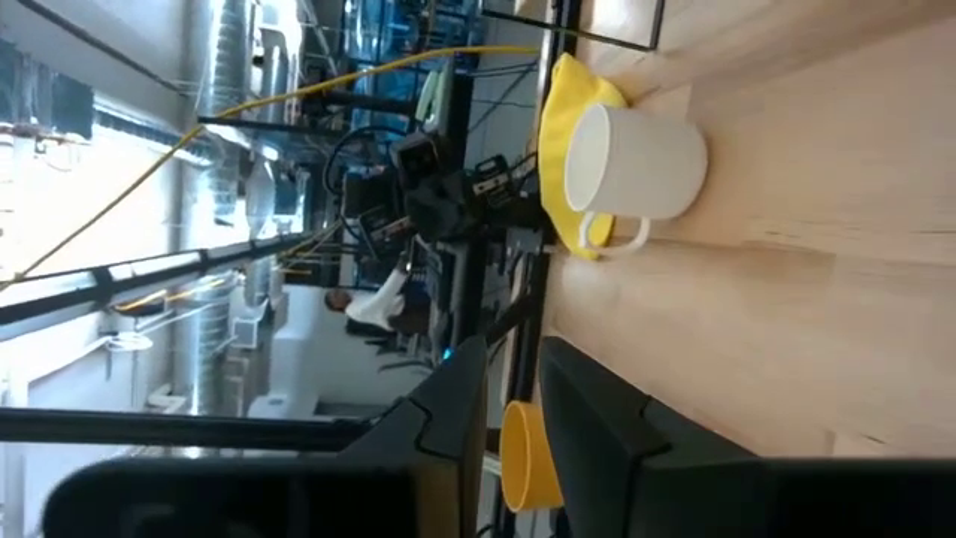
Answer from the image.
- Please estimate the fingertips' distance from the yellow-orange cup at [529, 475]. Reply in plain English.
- It's 284 mm.
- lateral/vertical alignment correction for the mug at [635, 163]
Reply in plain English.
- Needs 110 mm right and 6 mm up to point at the mug at [635, 163].
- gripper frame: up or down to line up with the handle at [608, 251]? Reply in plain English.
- To aim directly at the handle at [608, 251], the end effector must shift, in its own frame, down.
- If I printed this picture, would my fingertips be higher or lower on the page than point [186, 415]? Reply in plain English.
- In the picture, the fingertips appear higher than point [186, 415].
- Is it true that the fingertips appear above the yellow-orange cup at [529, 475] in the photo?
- Yes.
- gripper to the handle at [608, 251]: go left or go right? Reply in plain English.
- Right, judging by the image.
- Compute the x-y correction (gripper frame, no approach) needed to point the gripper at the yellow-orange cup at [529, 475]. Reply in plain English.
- The sideways and vertical offset from the gripper's axis to the yellow-orange cup at [529, 475] is 32 mm right and 212 mm down.
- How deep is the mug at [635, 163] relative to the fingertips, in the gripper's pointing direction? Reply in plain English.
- 266 mm along the approach axis.
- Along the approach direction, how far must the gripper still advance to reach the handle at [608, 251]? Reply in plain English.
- 373 mm ahead.
